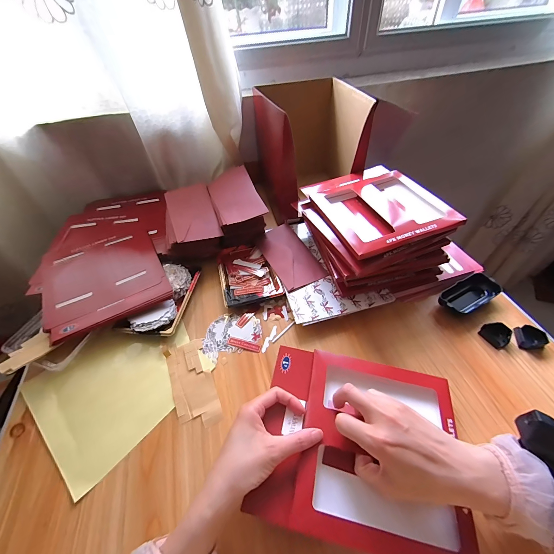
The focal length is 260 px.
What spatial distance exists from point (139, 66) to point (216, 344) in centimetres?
56.1

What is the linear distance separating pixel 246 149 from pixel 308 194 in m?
0.318

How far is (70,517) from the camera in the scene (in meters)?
0.313

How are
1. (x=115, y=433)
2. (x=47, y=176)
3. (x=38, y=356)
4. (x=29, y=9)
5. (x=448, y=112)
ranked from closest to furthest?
(x=115, y=433), (x=38, y=356), (x=29, y=9), (x=47, y=176), (x=448, y=112)

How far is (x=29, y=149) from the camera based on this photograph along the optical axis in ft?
1.957

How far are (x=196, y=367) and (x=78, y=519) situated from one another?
21.0cm

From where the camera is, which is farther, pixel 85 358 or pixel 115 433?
pixel 85 358

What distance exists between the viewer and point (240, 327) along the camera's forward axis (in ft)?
1.556

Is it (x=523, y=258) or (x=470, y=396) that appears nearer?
(x=470, y=396)

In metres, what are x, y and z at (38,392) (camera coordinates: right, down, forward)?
(-0.367, 0.177, 0.407)

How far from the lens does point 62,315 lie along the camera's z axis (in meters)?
0.450

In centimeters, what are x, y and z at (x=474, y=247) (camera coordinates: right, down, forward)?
(100.2, -14.9, 134.5)

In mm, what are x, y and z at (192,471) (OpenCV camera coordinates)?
(-108, 248, 337)

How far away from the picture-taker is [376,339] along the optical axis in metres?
0.448

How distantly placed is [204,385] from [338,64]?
82.5cm

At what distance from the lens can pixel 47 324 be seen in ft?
1.439

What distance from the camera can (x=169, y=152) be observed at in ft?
2.160

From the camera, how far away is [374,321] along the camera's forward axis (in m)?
0.469

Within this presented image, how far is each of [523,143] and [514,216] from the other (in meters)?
0.299

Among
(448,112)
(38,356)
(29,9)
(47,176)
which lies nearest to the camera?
(38,356)

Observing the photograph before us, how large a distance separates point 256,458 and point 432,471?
0.563 feet

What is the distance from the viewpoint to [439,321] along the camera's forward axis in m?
0.462

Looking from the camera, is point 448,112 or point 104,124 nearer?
point 104,124
